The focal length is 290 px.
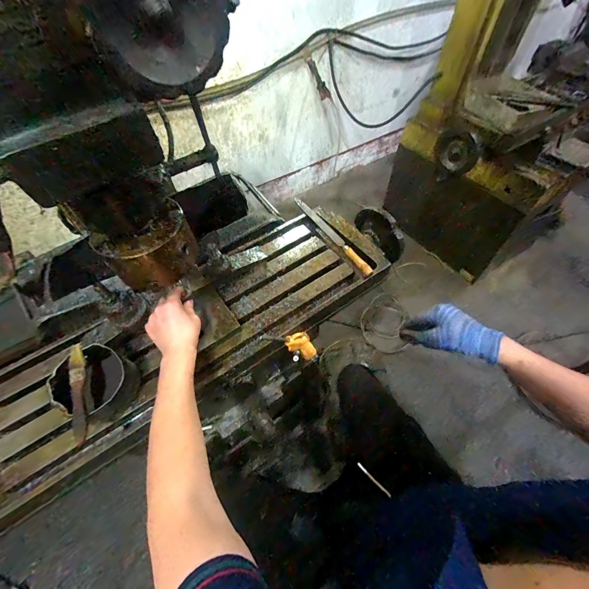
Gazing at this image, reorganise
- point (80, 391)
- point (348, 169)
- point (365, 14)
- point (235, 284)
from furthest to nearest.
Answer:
1. point (348, 169)
2. point (365, 14)
3. point (235, 284)
4. point (80, 391)

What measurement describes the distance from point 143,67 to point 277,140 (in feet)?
5.719

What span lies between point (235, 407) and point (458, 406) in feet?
3.519

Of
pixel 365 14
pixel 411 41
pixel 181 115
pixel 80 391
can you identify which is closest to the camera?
pixel 80 391

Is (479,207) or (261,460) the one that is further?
(479,207)

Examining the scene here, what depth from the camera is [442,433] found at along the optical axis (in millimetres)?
1259

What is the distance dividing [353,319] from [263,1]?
154.5 cm

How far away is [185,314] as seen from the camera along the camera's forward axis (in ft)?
1.494

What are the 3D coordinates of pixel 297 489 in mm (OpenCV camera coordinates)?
(6, 391, 586)

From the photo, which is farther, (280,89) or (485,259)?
(485,259)

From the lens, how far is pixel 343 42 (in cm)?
160.8

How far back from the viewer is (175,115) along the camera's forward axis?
1.371 meters

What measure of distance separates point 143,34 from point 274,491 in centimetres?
68.9

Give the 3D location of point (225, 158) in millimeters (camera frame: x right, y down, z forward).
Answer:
(-399, -781, 1676)

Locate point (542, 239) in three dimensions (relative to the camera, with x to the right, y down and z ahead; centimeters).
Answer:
(129.1, -28.6, 152.0)

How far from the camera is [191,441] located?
0.330 m

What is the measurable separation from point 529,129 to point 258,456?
131.0cm

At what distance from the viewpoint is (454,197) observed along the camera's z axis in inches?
61.73

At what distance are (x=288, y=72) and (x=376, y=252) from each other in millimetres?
1403

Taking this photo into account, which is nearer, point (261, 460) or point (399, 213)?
point (261, 460)

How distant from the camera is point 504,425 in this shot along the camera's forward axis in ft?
3.890

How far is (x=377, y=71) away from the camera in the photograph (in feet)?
6.053

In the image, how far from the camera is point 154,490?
278mm
